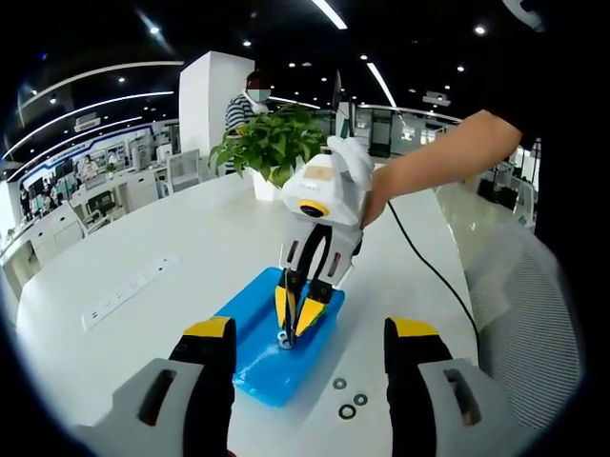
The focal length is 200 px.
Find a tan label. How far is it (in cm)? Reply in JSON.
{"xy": [315, 171], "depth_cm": 16.7}
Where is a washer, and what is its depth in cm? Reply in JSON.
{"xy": [358, 397], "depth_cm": 15.8}
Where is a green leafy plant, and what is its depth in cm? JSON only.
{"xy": [270, 147], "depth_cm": 56.5}
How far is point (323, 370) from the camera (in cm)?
19.4
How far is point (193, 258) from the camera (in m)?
0.388
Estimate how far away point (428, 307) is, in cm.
27.0
